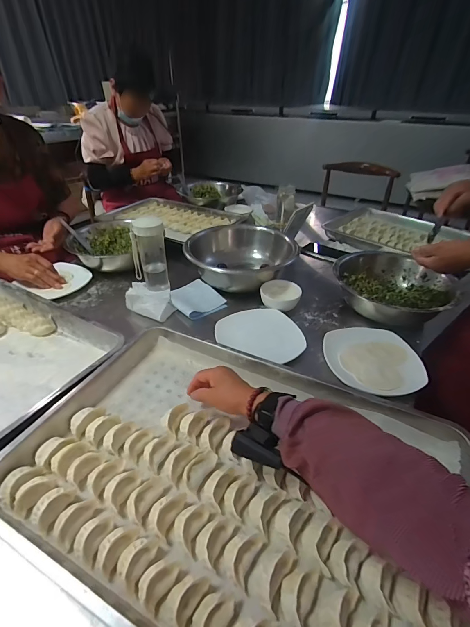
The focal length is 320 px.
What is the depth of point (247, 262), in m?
0.853
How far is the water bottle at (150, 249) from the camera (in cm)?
84.0
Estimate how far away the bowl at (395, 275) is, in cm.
80.8
